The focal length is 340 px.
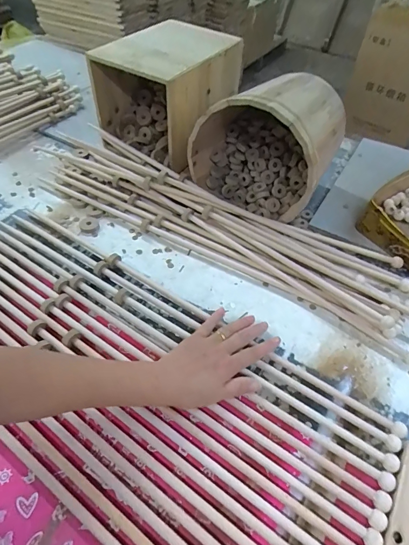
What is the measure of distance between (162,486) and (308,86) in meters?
0.62

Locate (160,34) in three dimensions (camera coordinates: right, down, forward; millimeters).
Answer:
(-92, -498, 710)

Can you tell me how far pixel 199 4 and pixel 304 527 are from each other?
1.69 metres

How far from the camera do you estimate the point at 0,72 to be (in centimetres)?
89.7

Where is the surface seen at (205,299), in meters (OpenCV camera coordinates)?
(0.001, 0.043, 0.545)

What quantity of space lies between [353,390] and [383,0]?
1.87 metres

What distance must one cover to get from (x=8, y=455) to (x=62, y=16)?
1.51 m

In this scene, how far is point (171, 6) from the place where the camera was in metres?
1.25

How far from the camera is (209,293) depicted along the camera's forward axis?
21.74 inches

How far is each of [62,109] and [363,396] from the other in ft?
3.03

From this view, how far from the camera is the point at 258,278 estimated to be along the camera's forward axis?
0.57 m

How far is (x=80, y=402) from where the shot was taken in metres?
0.35

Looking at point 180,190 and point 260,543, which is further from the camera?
point 180,190

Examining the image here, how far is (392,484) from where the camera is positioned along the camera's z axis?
377mm

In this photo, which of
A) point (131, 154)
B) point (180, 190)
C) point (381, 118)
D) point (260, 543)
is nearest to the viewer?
point (260, 543)

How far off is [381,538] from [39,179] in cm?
80.5

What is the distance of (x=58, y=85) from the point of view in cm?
92.7

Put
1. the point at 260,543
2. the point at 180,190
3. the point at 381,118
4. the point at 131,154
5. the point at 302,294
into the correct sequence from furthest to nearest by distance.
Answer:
the point at 381,118 → the point at 131,154 → the point at 180,190 → the point at 302,294 → the point at 260,543

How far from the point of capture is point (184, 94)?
62.5cm

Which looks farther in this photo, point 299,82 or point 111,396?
point 299,82

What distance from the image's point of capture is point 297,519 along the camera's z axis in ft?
1.19

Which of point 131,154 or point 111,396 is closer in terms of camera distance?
point 111,396

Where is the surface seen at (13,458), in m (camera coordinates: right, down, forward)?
(-0.220, 0.214, 0.390)
